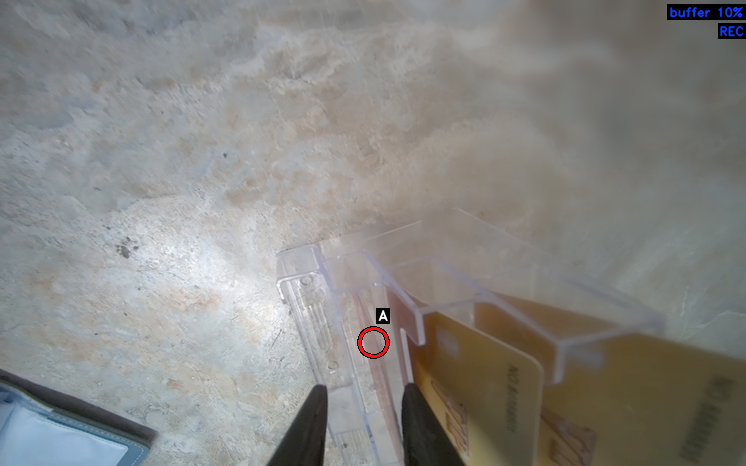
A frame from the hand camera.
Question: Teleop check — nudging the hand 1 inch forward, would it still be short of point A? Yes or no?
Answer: yes

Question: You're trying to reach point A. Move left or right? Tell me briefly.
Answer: That's right.

